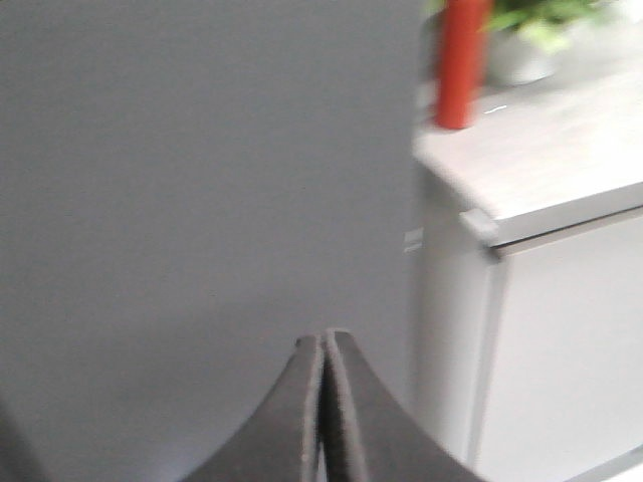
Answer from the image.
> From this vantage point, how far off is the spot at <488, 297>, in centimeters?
~77.6 cm
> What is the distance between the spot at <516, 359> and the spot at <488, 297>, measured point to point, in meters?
~0.199 m
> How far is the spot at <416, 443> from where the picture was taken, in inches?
~2.8 in
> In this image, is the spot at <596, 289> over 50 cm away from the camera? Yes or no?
yes
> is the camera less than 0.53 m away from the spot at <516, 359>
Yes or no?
no
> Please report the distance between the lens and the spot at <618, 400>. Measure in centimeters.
~110.3 cm
